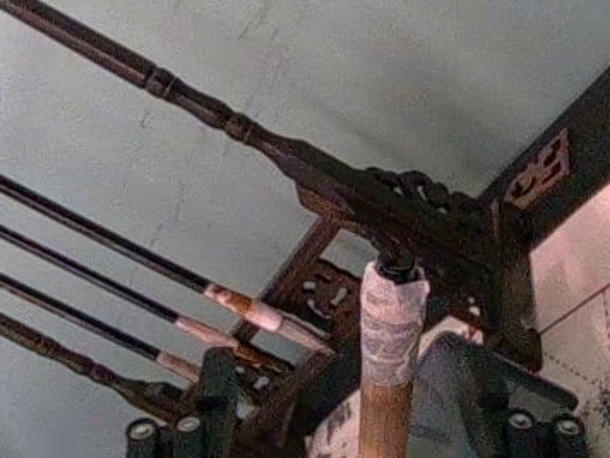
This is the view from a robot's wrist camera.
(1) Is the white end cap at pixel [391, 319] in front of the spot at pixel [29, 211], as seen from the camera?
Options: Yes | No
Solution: Yes
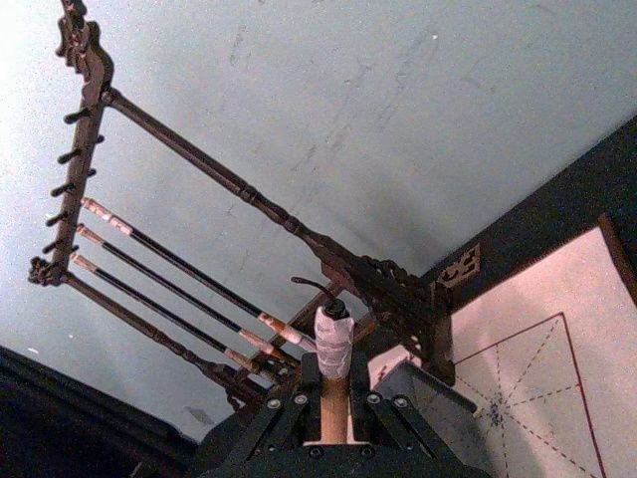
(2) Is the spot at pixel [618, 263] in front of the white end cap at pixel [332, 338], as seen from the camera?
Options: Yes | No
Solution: No
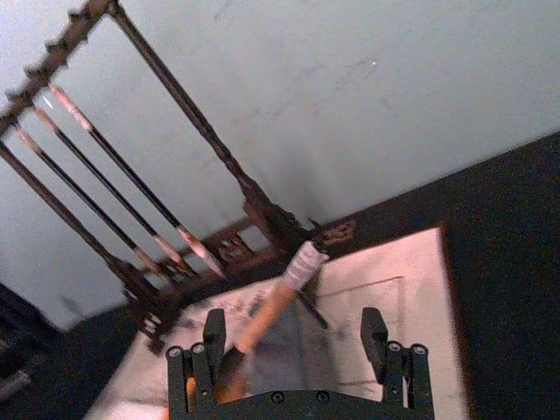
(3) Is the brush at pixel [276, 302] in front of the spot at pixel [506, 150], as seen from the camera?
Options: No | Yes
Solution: Yes
